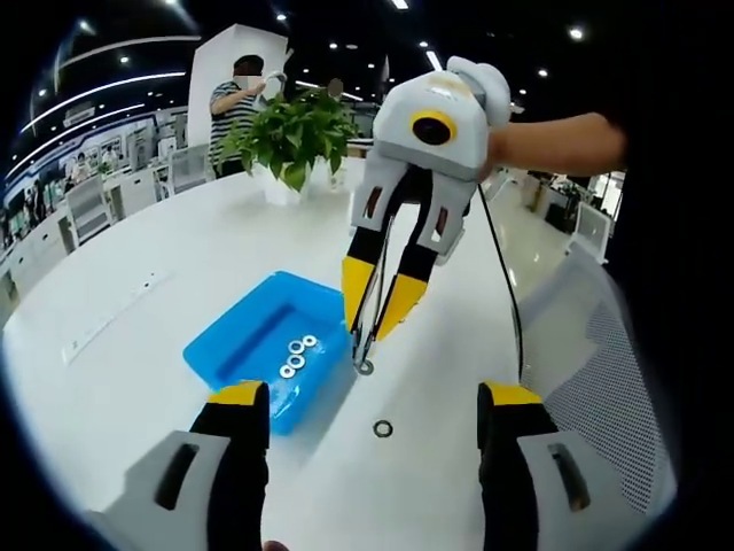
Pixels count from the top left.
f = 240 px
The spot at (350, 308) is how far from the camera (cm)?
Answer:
Around 15.6cm.
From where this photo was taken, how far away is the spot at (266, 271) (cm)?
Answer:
Around 38.2cm.
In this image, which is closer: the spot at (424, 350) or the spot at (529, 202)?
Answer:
The spot at (424, 350).
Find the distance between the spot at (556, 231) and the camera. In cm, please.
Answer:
Around 377.8cm.
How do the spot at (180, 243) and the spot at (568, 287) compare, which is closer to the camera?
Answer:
The spot at (568, 287).
